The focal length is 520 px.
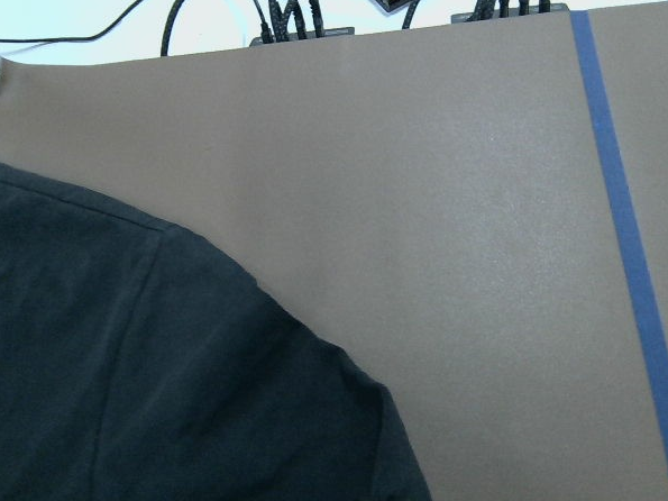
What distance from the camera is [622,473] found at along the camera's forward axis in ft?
0.644

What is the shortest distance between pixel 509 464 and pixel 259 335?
0.394 ft

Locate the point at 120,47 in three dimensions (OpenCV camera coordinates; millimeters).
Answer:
(-216, -205, 525)

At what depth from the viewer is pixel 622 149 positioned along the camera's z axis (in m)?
0.256

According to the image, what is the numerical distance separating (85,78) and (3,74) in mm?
55

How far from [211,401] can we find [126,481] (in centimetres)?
4.7

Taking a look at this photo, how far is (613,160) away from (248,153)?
0.629 feet

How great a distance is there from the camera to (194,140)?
1.013ft

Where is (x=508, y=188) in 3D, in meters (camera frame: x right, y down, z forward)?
(0.087, -0.031, 0.258)

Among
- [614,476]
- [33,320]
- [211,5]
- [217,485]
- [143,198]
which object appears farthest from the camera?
[211,5]

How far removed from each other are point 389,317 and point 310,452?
0.068 metres

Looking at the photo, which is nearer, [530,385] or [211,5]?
[530,385]

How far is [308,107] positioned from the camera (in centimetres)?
30.4

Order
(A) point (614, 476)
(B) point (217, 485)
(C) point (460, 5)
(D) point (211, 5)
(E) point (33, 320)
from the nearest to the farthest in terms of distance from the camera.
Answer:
(A) point (614, 476), (B) point (217, 485), (E) point (33, 320), (C) point (460, 5), (D) point (211, 5)

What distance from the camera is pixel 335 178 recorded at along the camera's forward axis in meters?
0.279

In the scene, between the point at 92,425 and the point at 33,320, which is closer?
the point at 92,425

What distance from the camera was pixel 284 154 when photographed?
0.292m

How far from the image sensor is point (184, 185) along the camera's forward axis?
29.5 cm

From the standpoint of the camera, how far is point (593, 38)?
11.40 inches

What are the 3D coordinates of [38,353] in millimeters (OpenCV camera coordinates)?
(-148, 52, 262)

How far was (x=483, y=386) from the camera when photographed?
21.9 cm

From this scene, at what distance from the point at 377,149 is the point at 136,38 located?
1.210 ft

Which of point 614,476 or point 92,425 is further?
point 92,425
